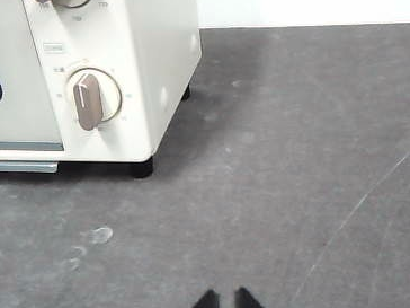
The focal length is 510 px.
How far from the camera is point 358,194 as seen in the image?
35.4 centimetres

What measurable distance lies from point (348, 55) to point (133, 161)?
33.2 cm

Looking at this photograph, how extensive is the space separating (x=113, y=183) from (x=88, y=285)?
0.108 metres

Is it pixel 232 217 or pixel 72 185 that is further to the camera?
pixel 72 185

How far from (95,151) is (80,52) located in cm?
7.3

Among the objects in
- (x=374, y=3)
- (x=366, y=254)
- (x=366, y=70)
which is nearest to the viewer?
(x=366, y=254)

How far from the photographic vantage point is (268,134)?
1.446ft

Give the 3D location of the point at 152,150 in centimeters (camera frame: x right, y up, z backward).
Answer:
(-3.7, 0.2, -36.1)

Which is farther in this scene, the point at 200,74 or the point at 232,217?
the point at 200,74

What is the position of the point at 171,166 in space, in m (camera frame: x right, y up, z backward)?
(-0.027, -0.010, -0.407)

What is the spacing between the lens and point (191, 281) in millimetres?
294

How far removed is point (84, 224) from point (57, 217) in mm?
23

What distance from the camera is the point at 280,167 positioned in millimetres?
394

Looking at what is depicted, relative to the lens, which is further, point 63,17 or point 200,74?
point 200,74

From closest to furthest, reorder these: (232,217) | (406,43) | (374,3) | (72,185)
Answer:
(232,217) < (72,185) < (406,43) < (374,3)

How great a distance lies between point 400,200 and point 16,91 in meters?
0.273

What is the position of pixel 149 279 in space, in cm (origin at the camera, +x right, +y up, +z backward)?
(-3.3, -7.4, -29.8)

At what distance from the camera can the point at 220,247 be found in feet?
1.042

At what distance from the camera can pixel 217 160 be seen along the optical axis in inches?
16.10

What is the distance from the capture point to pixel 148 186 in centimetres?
38.3

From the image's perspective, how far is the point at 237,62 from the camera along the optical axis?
1.953ft

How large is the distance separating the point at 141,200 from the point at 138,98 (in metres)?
0.076

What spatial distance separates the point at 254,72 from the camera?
0.565m
